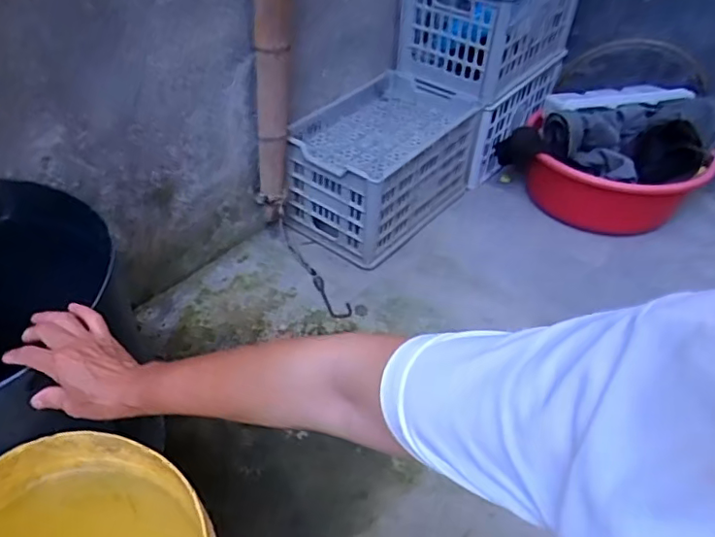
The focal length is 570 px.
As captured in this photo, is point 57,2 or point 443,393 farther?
point 57,2

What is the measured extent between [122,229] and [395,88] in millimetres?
805

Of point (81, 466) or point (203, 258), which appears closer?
point (81, 466)

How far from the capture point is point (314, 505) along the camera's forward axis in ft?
2.953

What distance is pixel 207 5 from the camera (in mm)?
973

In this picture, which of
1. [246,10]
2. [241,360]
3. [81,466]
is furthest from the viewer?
[246,10]

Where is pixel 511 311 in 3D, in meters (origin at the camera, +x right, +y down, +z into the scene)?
(0.370, 0.106, 1.388)

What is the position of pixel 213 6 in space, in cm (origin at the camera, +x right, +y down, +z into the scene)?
(-24.6, -44.4, 98.5)

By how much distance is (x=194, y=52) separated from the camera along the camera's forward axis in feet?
3.291

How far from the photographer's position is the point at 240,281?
1.274 meters

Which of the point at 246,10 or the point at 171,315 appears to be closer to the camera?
the point at 246,10

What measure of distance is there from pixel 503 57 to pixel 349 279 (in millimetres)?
648

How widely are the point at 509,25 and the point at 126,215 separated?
94.7 cm

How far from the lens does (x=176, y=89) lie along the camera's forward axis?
1009 mm

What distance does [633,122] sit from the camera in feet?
4.639

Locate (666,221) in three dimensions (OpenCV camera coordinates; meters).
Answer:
(0.785, -0.115, 1.508)

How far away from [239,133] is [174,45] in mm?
256

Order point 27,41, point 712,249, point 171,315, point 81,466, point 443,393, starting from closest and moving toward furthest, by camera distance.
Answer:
point 443,393, point 81,466, point 27,41, point 171,315, point 712,249

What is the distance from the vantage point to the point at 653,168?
1396 mm

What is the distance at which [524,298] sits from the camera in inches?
55.63

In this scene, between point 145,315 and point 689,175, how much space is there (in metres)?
1.272

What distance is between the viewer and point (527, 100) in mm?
1577

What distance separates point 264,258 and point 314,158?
256 mm
